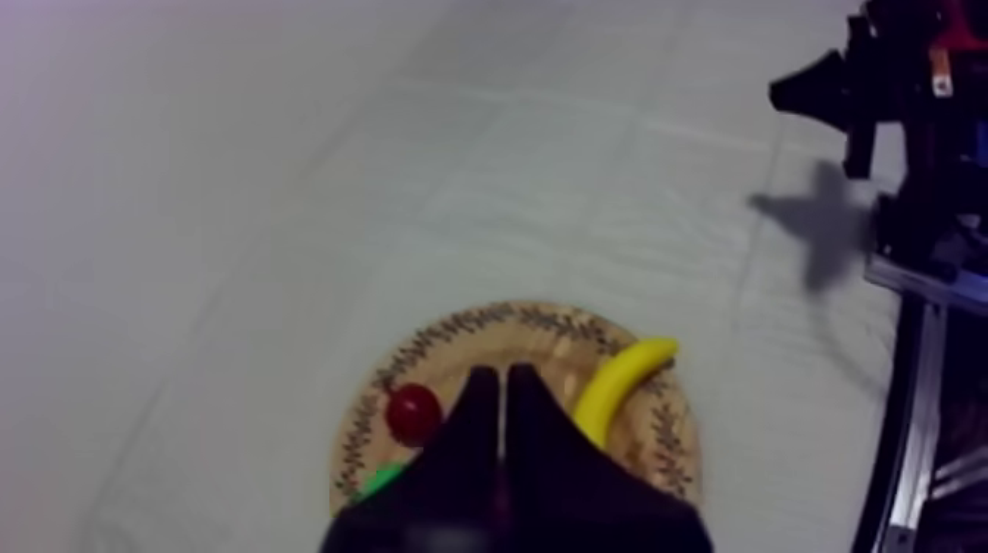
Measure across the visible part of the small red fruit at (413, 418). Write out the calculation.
Physical size ≈ 5.8 cm
Edge pixels: (413, 383), (413, 447)
Apparent size = 447 - 383 = 64 px
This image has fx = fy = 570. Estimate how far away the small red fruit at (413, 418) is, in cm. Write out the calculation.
Distance = focal length × physical size / apparent size = 570 × 5.8 / 64 = 51.7 cm
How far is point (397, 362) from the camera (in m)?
0.553
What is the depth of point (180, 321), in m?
0.615
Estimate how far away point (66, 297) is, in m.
0.476
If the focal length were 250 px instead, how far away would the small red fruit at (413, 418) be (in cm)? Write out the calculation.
Distance = focal length × physical size / apparent size = 250 × 5.8 / 64 = 22.7 cm
